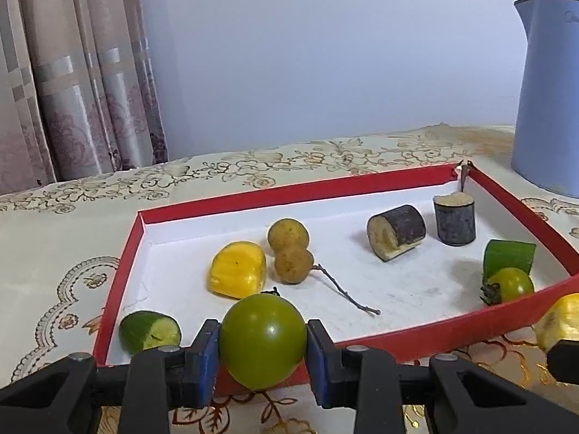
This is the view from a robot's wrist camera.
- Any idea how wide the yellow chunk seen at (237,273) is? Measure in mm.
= 39
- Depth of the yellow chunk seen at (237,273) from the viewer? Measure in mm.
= 272
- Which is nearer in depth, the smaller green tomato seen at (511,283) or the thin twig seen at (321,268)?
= smaller green tomato
